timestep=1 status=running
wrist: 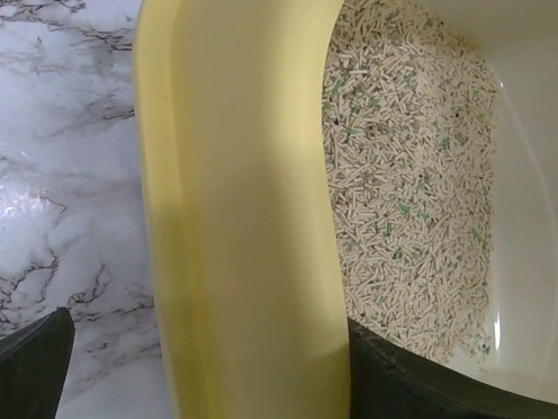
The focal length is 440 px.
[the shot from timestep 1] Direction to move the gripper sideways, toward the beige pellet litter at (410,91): right.
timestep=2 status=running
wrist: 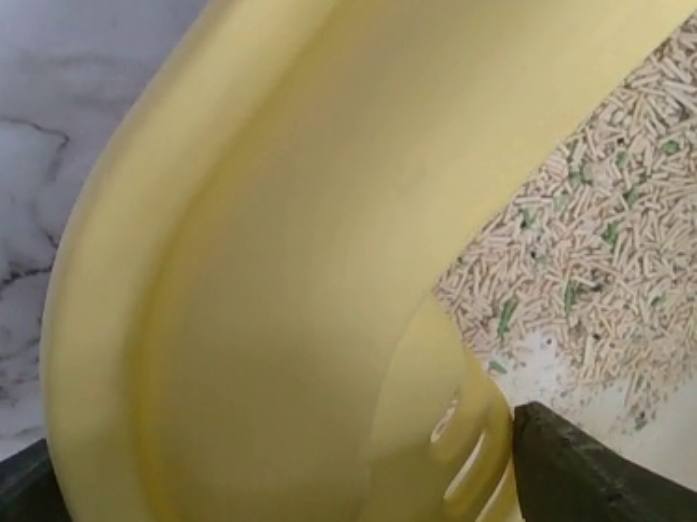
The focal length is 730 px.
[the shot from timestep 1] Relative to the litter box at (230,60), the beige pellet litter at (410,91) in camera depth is farther.
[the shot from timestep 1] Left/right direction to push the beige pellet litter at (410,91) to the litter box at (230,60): left.
